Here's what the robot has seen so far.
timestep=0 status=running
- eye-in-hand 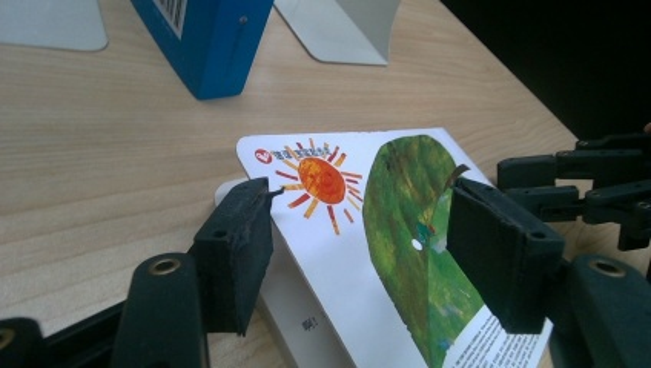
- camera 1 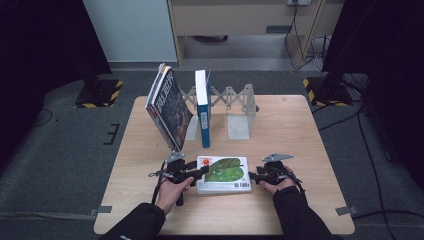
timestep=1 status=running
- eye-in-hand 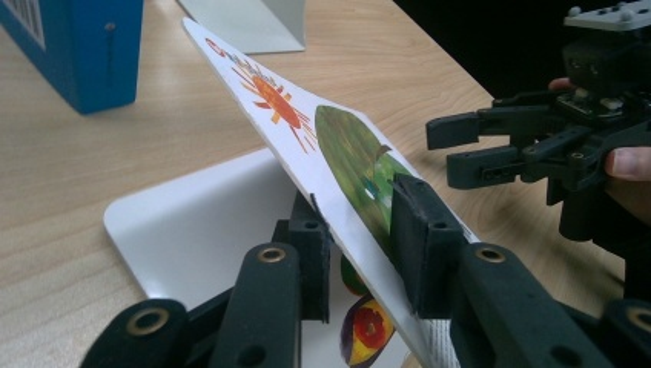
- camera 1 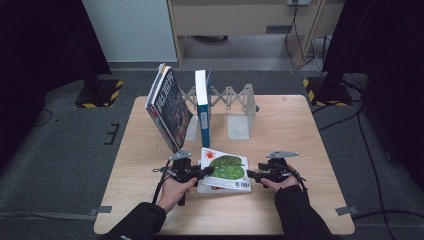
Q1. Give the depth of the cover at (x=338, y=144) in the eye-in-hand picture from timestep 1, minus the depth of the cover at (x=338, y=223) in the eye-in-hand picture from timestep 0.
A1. 55mm

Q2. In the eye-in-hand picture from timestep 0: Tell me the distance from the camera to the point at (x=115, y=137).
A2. 143mm

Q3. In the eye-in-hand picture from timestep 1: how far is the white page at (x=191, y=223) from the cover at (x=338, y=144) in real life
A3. 81mm

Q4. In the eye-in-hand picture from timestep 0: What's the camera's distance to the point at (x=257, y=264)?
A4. 83mm

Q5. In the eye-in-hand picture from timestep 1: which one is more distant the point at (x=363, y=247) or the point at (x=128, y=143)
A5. the point at (x=128, y=143)

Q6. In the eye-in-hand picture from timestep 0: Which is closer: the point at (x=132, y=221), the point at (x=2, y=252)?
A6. the point at (x=2, y=252)

